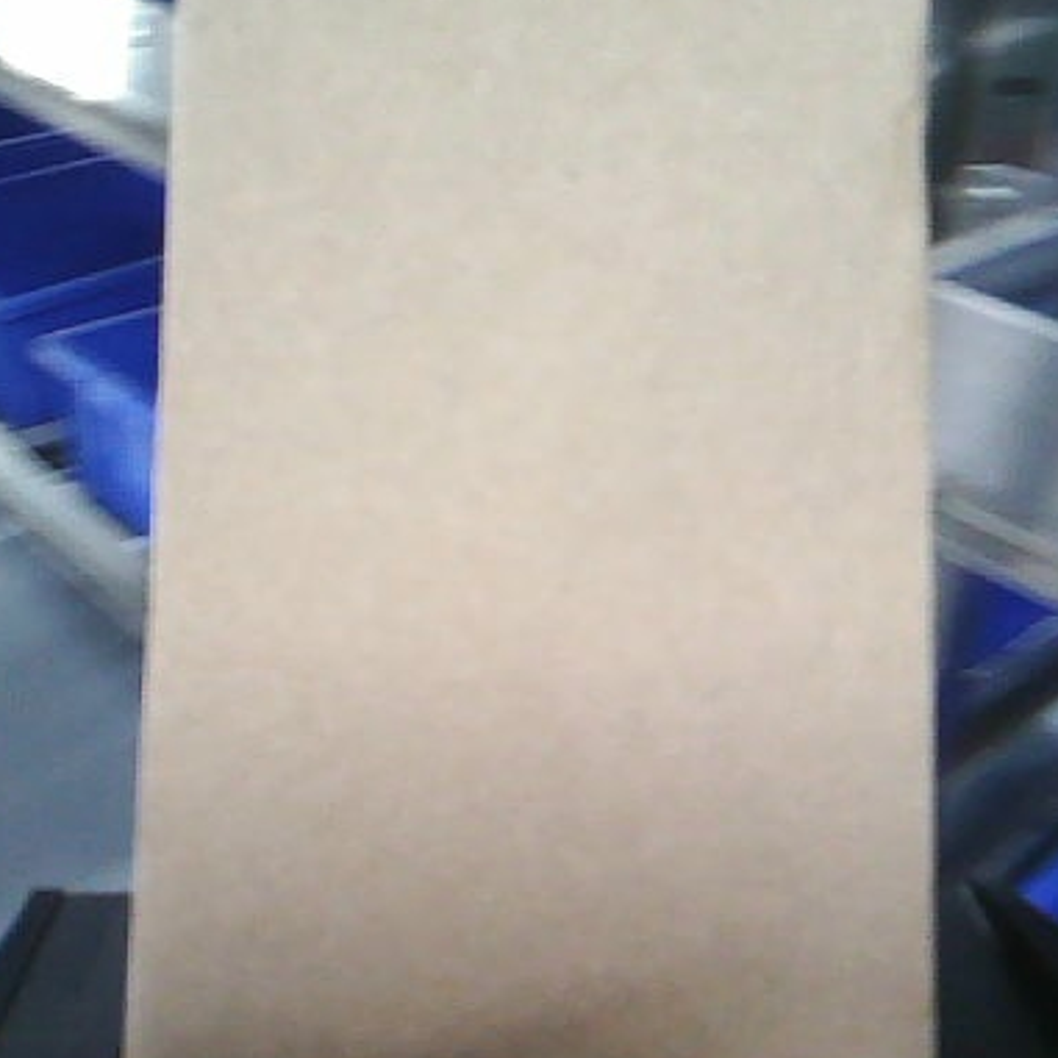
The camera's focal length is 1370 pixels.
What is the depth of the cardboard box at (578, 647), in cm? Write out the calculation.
Real size ≈ 4.8 cm
Edges: (148, 647), (928, 647)
Size in the image = 928 − 148 = 780 px
Distance from the camera = focal length × real size ÷ size in the image = 1370 × 4.8 ÷ 780 = 8.4 cm
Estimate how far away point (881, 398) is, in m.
0.084
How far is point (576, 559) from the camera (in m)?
0.084
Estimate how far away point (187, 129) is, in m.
0.084
